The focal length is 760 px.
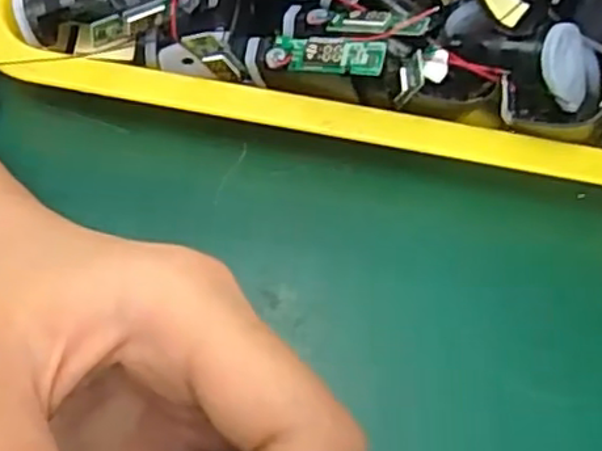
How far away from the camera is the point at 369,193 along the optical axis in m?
0.302

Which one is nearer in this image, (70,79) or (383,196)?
(70,79)

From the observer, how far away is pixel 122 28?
0.901ft

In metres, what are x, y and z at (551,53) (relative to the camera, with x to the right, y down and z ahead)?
(0.087, -0.061, 0.278)

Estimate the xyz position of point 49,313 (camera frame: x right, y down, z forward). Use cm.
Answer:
(-4.9, 1.7, 14.4)

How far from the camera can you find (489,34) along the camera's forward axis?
0.291 meters

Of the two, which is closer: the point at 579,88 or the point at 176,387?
the point at 176,387

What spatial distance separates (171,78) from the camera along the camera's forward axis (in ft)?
0.918

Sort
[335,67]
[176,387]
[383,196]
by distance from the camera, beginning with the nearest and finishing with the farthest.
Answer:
1. [176,387]
2. [335,67]
3. [383,196]

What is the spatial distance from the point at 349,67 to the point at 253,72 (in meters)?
0.038

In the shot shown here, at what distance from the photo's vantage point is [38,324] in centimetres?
14.4

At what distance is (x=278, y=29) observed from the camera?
285 mm

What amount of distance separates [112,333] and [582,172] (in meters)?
0.199

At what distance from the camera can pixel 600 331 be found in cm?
29.8

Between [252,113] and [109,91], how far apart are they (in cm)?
5.4

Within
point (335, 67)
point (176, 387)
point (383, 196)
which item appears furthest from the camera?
point (383, 196)

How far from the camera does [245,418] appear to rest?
0.125 m

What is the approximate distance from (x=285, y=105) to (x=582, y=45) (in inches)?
4.25

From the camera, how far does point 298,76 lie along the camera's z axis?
28.1 cm

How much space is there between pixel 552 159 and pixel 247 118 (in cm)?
11.0

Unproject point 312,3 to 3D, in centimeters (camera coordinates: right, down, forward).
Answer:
(0.4, -8.4, 28.7)
